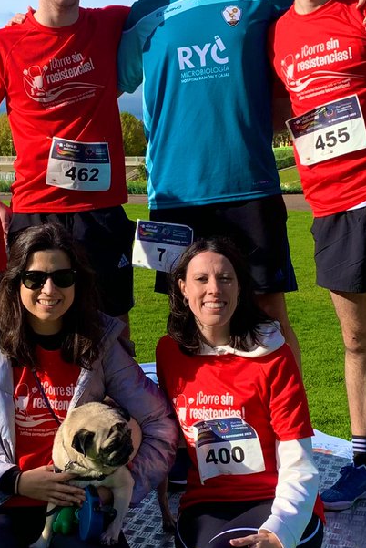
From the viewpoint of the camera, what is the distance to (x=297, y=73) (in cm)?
357

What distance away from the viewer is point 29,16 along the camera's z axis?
158 inches

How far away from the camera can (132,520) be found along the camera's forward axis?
3.46m

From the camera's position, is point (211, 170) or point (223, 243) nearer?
point (223, 243)

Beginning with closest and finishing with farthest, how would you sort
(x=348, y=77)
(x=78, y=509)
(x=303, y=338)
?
1. (x=78, y=509)
2. (x=348, y=77)
3. (x=303, y=338)

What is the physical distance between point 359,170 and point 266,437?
129cm

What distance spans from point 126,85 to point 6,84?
534 millimetres

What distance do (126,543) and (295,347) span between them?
1542 millimetres

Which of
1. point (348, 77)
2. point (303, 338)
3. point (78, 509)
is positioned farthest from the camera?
point (303, 338)

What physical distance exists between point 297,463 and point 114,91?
1.97m

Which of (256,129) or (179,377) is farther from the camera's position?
(256,129)

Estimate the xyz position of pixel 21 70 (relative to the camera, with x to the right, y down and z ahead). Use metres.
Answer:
(-0.70, -0.88, 3.87)

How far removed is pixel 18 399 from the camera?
112 inches

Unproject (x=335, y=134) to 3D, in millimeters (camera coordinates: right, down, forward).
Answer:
(612, -555, 3567)

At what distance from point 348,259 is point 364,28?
0.91 meters

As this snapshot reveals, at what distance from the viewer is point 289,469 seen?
275 centimetres

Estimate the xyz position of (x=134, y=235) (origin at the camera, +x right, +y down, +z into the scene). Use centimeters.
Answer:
(-22, -17, 394)

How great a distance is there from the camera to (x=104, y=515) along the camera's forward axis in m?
2.69

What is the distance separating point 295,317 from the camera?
10978mm

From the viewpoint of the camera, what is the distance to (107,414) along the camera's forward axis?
2.65 m

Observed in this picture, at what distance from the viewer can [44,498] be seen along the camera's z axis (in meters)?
2.66

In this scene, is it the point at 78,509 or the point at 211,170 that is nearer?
the point at 78,509

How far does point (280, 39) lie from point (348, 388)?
59.4 inches
